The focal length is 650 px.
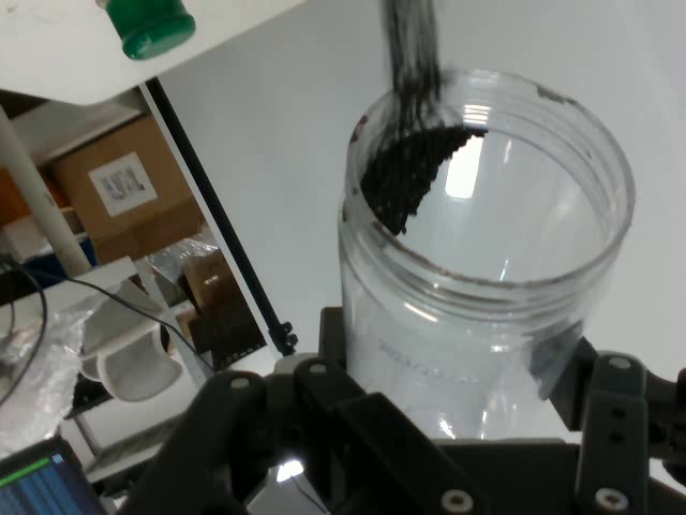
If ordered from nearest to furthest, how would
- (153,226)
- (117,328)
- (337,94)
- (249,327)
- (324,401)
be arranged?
(324,401) < (337,94) < (153,226) < (249,327) < (117,328)

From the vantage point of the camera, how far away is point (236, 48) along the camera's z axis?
1008mm

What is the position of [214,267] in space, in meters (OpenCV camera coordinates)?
(-0.352, 0.031, 1.771)

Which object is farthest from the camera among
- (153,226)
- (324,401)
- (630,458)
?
(153,226)

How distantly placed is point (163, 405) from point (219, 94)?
265.9 centimetres

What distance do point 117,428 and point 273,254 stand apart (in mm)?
2751

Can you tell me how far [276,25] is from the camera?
3.255 ft

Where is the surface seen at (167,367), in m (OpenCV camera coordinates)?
(-0.691, 0.436, 2.555)

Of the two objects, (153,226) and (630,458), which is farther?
(153,226)

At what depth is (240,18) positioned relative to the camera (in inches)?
26.19

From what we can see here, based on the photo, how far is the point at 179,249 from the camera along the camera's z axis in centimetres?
132.3

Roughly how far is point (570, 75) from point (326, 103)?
358 mm

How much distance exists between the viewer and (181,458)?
111 millimetres

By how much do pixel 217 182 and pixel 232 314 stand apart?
0.771 m

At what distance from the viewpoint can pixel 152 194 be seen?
4.034 ft

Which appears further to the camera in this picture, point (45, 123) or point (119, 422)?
point (119, 422)

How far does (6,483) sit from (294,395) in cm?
77.5

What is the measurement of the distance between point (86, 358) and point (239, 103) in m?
1.401

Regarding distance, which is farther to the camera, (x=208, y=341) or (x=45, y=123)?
(x=208, y=341)

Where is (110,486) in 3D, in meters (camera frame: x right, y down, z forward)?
(-1.204, 1.191, 3.383)

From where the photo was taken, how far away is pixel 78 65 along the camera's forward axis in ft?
1.923

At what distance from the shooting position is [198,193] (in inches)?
34.83

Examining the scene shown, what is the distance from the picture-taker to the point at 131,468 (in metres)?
3.337
